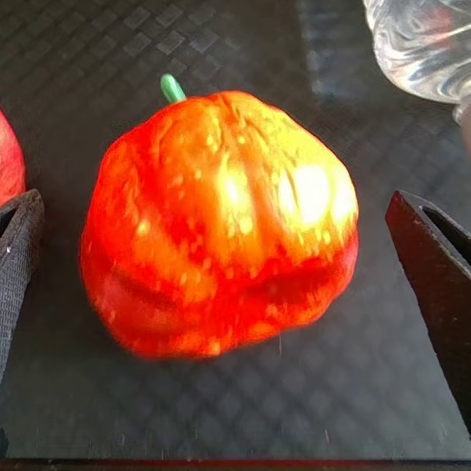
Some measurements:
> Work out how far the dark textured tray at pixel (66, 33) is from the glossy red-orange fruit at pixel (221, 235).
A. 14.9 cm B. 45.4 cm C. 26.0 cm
A
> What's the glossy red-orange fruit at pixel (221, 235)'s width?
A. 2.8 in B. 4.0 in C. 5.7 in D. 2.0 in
A
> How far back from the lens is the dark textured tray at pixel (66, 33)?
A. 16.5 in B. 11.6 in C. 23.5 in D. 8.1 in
D
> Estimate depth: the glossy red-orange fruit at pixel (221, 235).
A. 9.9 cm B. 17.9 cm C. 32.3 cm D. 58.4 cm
A
